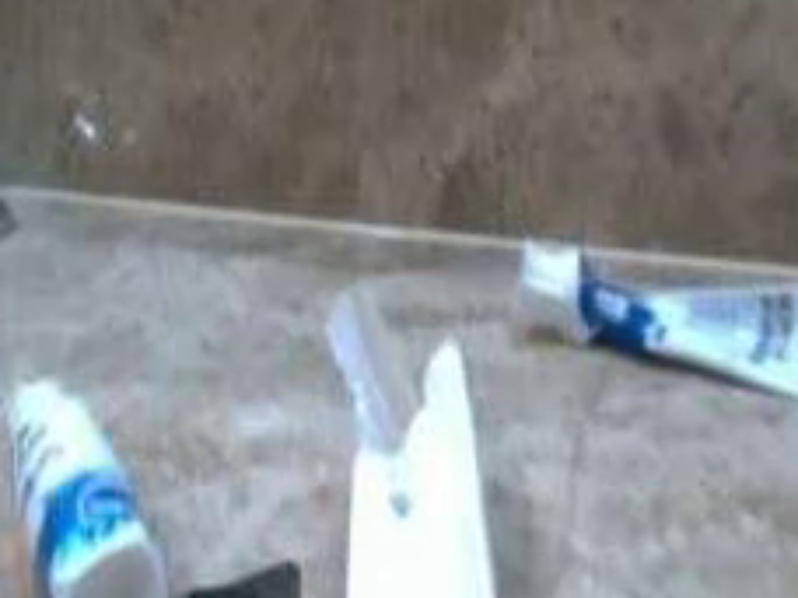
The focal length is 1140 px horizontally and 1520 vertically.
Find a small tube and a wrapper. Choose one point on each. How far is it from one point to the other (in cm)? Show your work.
Small tube: at (85, 515), depth: about 37.3 cm
Wrapper: at (418, 540), depth: about 36.7 cm
Offset in the image plane: about 11.0 cm
Depth offset = 37.3 - 36.7 = 0.6 cm
Straight-line distance = sqrt(offset in the image plane^2 + depth offset^2) = sqrt(11.0^2 + 0.6^2) = 11.0 cm
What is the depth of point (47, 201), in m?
0.734
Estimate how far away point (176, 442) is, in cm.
49.1
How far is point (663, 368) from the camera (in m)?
0.505
